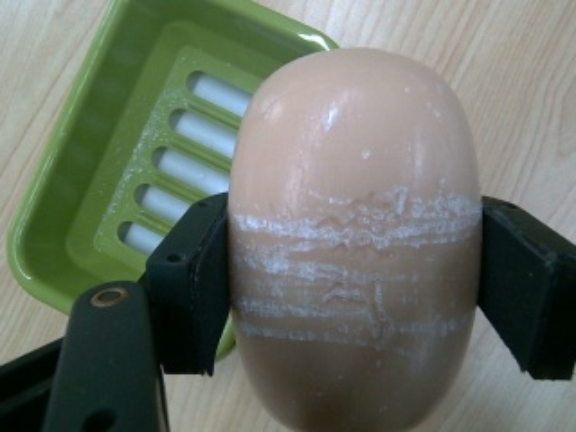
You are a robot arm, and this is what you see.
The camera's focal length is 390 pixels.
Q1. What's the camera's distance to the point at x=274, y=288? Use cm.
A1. Roughly 7.4 cm from the viewpoint.

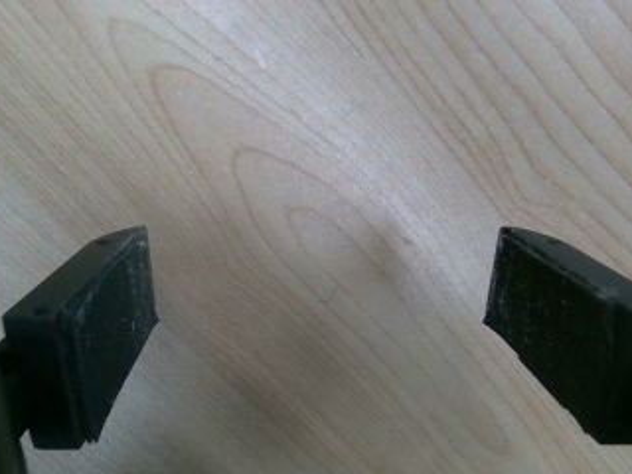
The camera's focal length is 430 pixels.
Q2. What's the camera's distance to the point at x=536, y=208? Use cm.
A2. Roughly 13.4 cm from the viewpoint.

